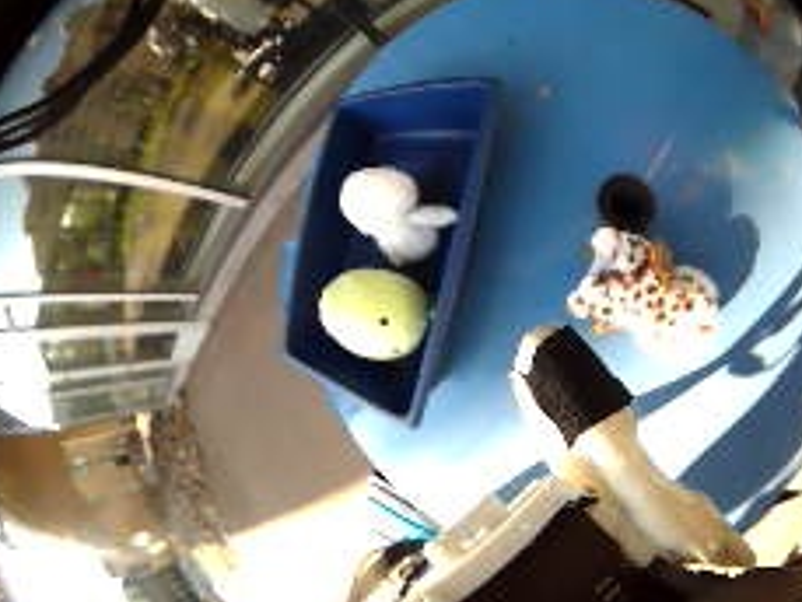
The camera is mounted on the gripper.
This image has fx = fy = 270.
For the white plush toy at (393,211), the width is 8 cm.
In the comparison between the spotted plush giraffe and the yellow-green round toy at (372,313), the closer to the camera is the spotted plush giraffe.
Out of the dark blue container and the white plush toy at (393,211), closest to the camera is the white plush toy.
